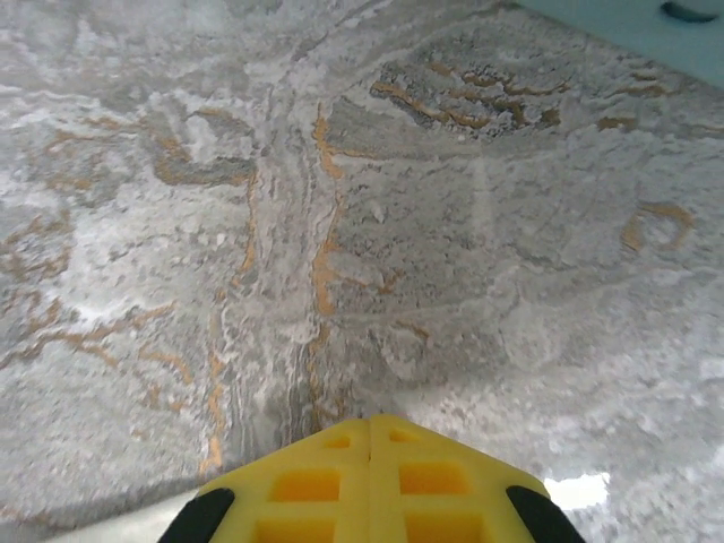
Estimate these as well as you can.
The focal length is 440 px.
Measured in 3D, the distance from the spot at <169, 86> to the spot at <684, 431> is 14.5 cm.
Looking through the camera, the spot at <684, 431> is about 10.2 cm away.
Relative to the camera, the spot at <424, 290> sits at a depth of 10.3 cm.
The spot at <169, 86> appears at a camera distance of 10.2 cm.
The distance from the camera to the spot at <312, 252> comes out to 10.4 cm.
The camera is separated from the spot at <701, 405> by 10.1 cm.
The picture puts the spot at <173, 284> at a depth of 10.9 cm.
